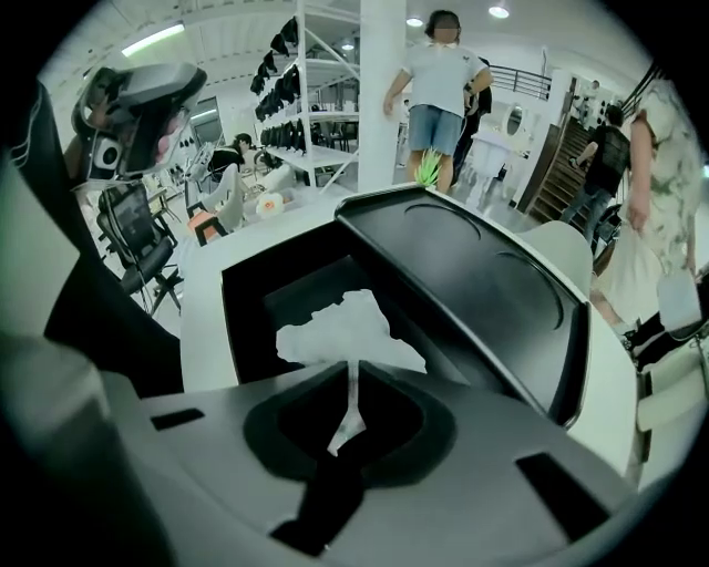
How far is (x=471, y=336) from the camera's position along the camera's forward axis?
83mm

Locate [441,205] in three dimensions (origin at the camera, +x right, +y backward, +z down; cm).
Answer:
(10.6, -17.9, -9.2)

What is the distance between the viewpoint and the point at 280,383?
0.226ft

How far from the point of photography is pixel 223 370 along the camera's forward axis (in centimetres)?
12.7

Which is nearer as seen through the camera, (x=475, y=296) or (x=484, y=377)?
(x=484, y=377)

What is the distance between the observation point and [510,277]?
0.360 feet

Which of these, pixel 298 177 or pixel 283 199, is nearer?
pixel 283 199

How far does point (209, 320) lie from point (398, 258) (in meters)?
0.217

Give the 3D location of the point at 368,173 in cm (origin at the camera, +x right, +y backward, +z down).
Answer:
(12.3, -132.0, -94.8)

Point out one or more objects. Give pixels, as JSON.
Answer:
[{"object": "pinched crumpled tissue", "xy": [349, 327]}]

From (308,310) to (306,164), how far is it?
1.429 metres

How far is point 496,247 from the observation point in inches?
5.25

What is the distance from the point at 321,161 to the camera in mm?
1253

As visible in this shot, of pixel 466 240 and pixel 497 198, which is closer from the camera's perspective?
pixel 466 240

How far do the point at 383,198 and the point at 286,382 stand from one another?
0.615ft

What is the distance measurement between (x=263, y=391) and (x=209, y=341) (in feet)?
0.481

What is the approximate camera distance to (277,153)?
4.824 feet

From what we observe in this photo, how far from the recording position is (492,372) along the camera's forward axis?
7.2 centimetres
